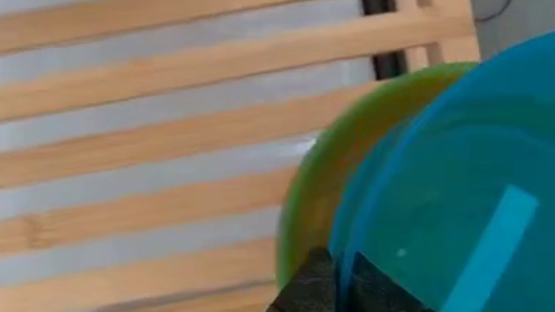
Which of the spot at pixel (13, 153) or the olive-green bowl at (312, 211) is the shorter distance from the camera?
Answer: The olive-green bowl at (312, 211).
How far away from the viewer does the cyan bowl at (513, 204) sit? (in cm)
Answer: ~13.4 centimeters.
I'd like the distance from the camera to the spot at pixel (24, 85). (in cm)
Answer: ~18.6 centimeters.
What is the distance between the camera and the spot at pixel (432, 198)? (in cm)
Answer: ~13.0 centimeters.
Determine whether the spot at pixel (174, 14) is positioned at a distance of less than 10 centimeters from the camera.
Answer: No.
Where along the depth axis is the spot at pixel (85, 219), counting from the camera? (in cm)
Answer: ~18.1 centimeters.
